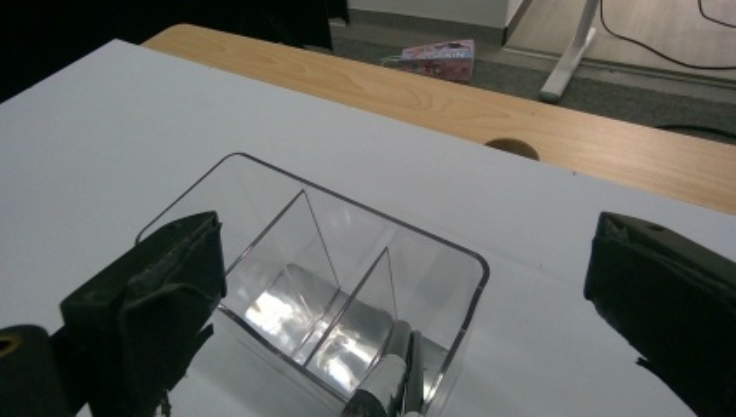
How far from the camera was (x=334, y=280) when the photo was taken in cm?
22.8

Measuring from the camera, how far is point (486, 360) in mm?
202

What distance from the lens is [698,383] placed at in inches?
2.57

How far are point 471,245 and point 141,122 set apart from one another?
1.130 feet

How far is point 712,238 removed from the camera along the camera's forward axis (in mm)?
231

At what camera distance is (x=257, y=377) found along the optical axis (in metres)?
0.210

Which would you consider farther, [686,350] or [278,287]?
[278,287]

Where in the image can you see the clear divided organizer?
(322,287)

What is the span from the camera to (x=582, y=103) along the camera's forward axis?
1302 millimetres

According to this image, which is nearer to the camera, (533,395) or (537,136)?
(533,395)

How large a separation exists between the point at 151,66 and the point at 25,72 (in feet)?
2.386

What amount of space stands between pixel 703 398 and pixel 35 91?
61.6 centimetres

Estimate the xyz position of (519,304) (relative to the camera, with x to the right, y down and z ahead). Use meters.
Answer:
(0.089, 0.056, 0.219)

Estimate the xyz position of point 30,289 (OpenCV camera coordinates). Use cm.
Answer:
(-24.0, 5.7, 26.8)

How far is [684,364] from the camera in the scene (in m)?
0.067

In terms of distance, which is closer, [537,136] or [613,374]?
[613,374]

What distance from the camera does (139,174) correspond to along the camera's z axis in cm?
33.1

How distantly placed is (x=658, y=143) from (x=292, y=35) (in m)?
1.312
